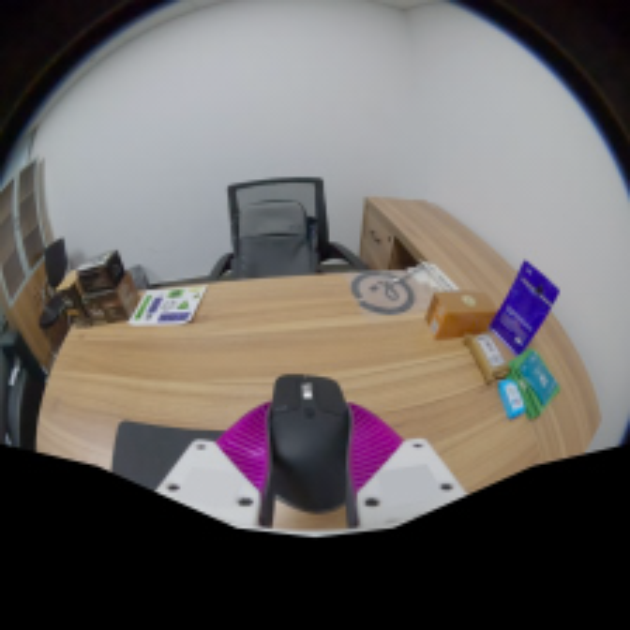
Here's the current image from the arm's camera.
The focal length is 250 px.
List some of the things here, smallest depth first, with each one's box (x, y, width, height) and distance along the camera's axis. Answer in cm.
black mouse pad: [112, 422, 110, 67]; 27.0 cm
blue packet: [498, 380, 28, 39]; 33.7 cm
brown cardboard box: [425, 290, 70, 50]; 43.0 cm
white printed paper: [129, 287, 76, 39]; 54.0 cm
white printed paper: [413, 262, 45, 30]; 65.2 cm
black office chair: [211, 177, 157, 104]; 100.0 cm
wooden cabinet: [360, 200, 65, 70]; 112.8 cm

